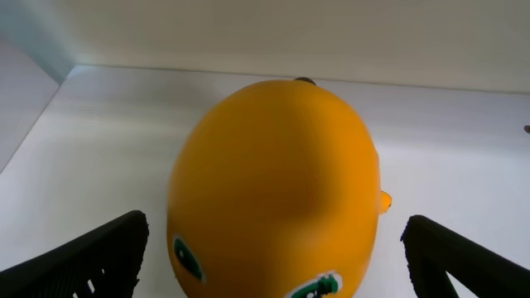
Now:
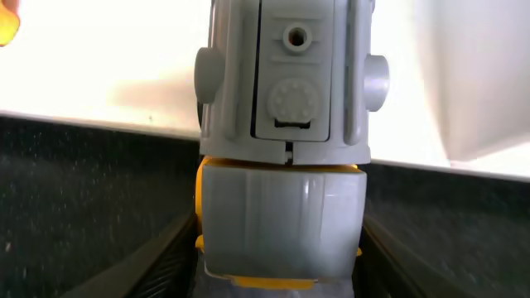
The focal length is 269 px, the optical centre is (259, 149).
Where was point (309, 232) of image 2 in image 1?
moved
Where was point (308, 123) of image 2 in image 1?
moved
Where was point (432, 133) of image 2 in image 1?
out of view
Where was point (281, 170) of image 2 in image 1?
moved
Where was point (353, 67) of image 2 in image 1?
moved
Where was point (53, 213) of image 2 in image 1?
out of view
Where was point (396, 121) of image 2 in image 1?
out of view
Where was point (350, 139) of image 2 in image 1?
moved
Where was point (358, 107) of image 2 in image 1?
moved
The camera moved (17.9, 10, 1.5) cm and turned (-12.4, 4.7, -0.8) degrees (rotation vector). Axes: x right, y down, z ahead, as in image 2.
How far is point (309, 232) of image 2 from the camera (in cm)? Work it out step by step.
Same point in image 1: it moved, so can't triangulate
Depth by eye ≈ 6.5 cm
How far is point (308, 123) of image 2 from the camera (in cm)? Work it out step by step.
Same point in image 1: it moved, so can't triangulate
Depth by eye ≈ 6.5 cm
